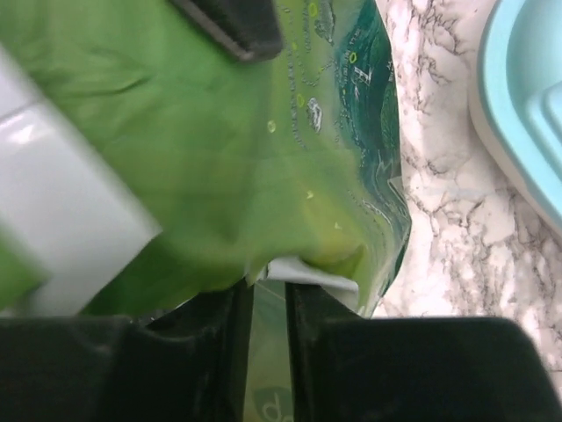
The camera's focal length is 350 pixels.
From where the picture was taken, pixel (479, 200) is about 0.30 metres away.
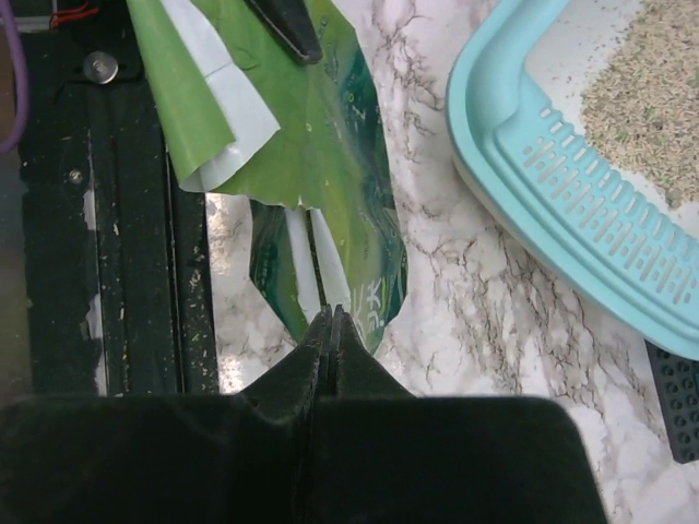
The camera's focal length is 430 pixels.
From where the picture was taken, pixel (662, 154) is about 0.41 metres away.
